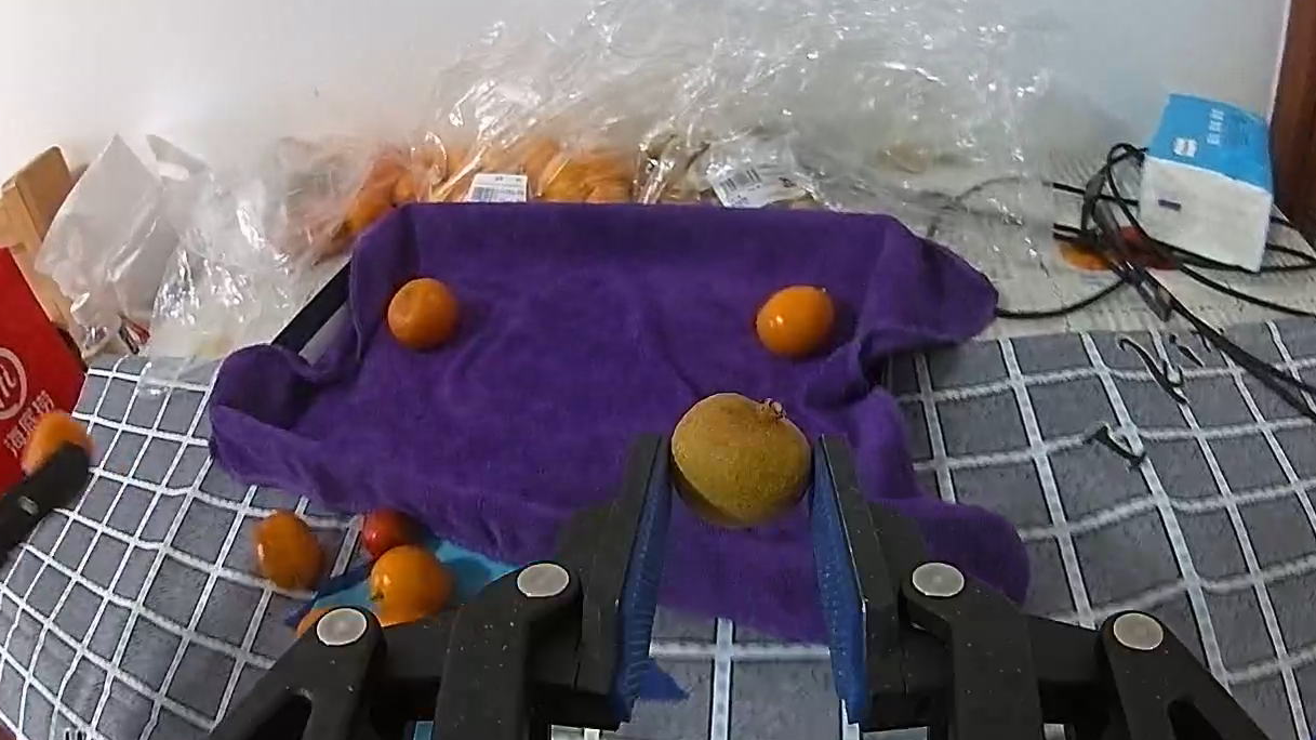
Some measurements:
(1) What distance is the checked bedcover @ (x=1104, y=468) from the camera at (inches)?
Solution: ~9.1 in.
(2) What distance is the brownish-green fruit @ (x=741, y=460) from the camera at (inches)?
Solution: ~4.2 in.
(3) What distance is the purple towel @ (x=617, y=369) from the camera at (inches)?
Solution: ~12.4 in.
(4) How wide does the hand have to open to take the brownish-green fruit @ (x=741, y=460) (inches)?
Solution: ~1.0 in.
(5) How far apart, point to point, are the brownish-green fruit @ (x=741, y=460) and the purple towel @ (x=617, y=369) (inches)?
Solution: ~8.5 in.
